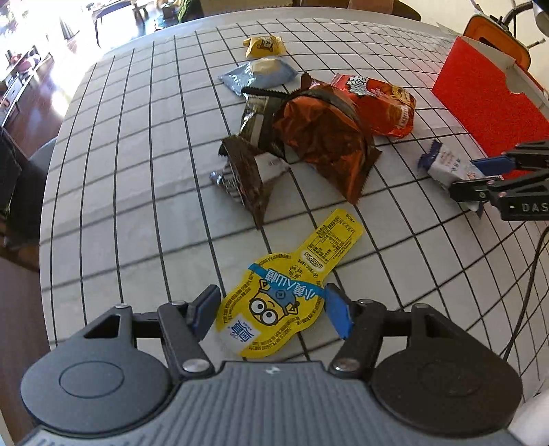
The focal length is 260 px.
[INFO] camera depth of the spot at (358,329) (inches): 3.1
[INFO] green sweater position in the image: not visible
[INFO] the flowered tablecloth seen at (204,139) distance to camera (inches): flowered tablecloth not found
